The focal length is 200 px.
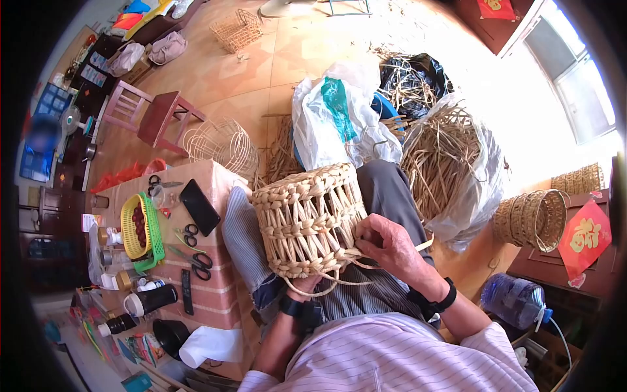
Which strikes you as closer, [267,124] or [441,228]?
[441,228]

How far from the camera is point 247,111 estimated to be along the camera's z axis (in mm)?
990

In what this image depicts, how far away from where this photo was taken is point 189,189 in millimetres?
498

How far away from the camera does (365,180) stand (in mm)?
416

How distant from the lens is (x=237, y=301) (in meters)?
0.54

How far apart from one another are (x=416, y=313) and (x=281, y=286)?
30.1 cm

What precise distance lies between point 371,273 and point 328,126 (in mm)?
530

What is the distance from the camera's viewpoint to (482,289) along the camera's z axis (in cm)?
72.9

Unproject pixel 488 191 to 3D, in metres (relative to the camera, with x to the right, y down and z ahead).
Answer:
(0.678, -0.036, 0.584)

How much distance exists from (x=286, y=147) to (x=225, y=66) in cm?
82.1

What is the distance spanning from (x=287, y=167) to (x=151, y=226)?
2.030 feet

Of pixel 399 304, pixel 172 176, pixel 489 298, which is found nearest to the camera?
pixel 399 304

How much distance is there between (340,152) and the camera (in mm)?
724

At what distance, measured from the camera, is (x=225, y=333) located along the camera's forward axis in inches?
17.69

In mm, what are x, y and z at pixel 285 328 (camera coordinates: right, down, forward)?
(-66, 261, 344)

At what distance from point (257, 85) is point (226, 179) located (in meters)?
0.75

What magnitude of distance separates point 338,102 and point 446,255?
84.6cm

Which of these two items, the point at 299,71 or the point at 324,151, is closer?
the point at 324,151

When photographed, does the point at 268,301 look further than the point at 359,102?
No

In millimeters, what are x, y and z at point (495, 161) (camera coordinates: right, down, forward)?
(731, -164, 573)

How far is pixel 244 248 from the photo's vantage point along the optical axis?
0.42 metres

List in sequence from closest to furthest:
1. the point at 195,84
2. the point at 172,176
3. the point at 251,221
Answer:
the point at 251,221, the point at 172,176, the point at 195,84

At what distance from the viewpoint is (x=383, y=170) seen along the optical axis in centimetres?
41.5
